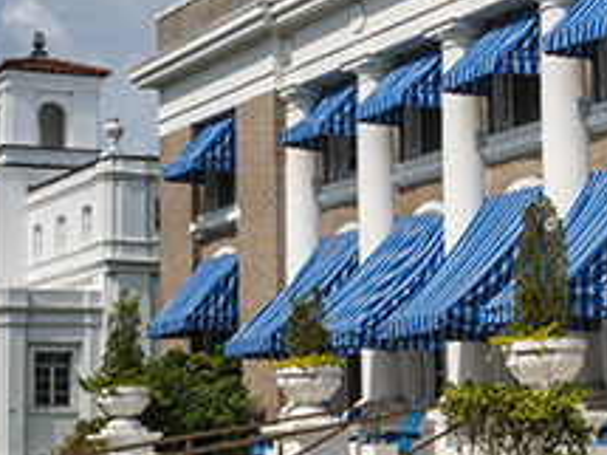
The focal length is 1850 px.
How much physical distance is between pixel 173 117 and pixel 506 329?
55.6ft

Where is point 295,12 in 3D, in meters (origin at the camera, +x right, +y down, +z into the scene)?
(-0.16, -4.07, 34.92)

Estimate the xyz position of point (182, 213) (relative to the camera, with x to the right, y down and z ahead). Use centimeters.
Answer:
(-269, -32, 4108)

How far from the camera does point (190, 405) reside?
3497 centimetres

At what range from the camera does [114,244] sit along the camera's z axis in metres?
54.8

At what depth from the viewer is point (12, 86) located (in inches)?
2481

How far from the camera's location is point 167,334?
3898 cm

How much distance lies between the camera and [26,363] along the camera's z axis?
55.3 m

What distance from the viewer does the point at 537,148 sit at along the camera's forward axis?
94.7 ft

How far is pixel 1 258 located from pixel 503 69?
3597cm

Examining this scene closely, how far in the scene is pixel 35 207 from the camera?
61194 mm

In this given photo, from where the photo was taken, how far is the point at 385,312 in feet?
98.2

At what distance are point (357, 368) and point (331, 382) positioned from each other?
498cm

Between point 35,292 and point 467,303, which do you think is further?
point 35,292

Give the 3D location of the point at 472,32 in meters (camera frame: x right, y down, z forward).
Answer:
(2.76, -3.17, 29.95)

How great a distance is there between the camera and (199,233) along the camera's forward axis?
131ft

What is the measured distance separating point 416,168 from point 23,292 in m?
25.6

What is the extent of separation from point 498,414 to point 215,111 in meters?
18.7

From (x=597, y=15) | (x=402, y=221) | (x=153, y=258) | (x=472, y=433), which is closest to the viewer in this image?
(x=472, y=433)

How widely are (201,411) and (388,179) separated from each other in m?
5.88

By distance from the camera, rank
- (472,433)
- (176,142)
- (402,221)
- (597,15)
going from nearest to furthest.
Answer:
(472,433) < (597,15) < (402,221) < (176,142)

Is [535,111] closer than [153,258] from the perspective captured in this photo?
Yes

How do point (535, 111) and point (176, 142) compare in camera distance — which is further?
point (176, 142)
